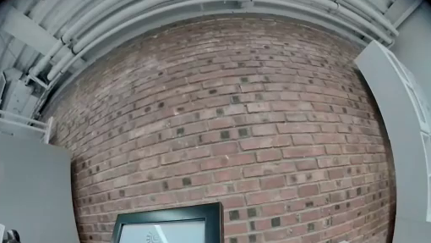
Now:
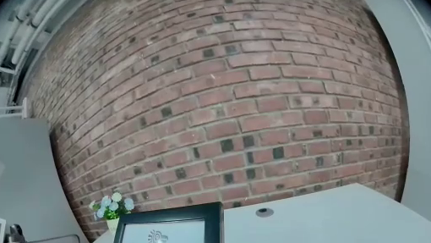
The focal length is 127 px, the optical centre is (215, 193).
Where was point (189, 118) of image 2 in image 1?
[205, 190]
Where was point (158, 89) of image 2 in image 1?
[181, 160]
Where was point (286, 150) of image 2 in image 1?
[282, 219]
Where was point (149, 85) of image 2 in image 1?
[173, 155]
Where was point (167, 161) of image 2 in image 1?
hidden
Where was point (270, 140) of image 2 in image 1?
[269, 212]
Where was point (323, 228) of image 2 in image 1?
out of view
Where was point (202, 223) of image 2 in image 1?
moved
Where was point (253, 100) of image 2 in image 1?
[258, 179]
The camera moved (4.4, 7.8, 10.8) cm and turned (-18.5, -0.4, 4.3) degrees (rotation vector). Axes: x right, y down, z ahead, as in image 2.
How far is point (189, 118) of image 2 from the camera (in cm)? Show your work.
Same point in image 1: (205, 190)
Lens distortion: too large to triangulate
Depth by eye ≈ 40.4 cm
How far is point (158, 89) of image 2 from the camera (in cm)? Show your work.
Same point in image 1: (181, 160)
Lens distortion: too large to triangulate
Depth by eye ≈ 36.7 cm
